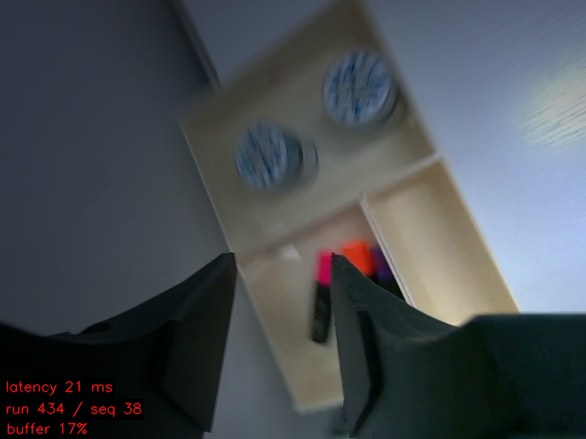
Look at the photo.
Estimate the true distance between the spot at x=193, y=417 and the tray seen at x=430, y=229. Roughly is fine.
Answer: roughly 311 mm
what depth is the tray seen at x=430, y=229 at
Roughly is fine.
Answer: roughly 356 mm
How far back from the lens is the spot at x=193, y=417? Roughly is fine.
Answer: roughly 94 mm
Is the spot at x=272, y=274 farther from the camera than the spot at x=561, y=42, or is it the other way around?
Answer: the spot at x=272, y=274
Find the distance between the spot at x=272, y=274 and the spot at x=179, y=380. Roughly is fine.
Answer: roughly 333 mm
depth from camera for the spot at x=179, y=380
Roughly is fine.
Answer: roughly 84 mm
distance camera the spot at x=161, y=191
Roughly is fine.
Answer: roughly 392 mm
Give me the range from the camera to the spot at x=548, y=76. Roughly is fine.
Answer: roughly 309 mm
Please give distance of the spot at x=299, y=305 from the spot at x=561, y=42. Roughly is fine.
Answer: roughly 356 mm
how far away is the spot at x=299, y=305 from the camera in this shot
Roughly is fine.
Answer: roughly 422 mm
